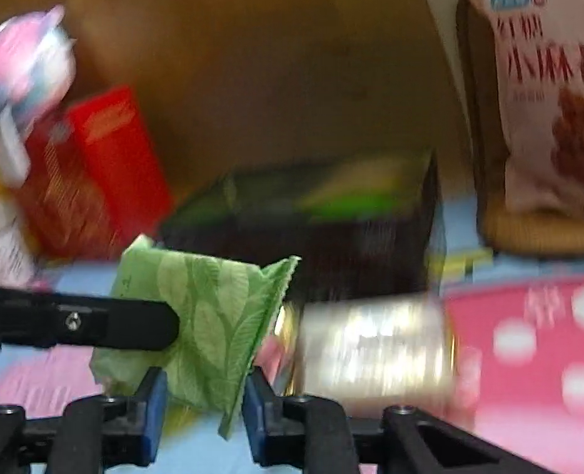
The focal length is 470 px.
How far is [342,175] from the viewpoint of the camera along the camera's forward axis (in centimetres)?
39.7

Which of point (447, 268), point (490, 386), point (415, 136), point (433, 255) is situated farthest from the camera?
point (415, 136)

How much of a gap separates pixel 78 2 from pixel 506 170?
540 mm

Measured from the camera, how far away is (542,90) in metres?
0.338

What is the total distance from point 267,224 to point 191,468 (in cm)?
16.1

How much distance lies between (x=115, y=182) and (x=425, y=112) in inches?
13.76

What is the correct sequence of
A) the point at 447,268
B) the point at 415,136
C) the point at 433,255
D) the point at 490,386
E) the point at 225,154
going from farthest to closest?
1. the point at 225,154
2. the point at 415,136
3. the point at 447,268
4. the point at 433,255
5. the point at 490,386

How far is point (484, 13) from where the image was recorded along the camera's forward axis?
0.354m

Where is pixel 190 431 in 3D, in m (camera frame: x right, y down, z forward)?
(-0.060, 0.120, 0.264)

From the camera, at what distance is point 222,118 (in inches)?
21.18

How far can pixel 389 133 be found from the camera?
49.2cm

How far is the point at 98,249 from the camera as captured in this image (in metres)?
0.537

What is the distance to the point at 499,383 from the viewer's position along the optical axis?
23.5 cm

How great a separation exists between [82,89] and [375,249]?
19.48 inches

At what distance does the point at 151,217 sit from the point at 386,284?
0.348m

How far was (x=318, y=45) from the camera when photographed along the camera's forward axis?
1.478 feet

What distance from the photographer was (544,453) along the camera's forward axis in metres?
0.187

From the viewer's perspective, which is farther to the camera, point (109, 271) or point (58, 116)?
point (109, 271)

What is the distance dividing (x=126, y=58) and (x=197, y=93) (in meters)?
0.110

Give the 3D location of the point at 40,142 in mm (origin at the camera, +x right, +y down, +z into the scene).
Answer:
(-291, -117, 486)

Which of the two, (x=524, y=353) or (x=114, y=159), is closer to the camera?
(x=524, y=353)

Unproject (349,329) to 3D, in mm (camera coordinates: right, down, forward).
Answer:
(33, 51, 256)

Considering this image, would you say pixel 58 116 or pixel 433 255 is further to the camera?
pixel 58 116
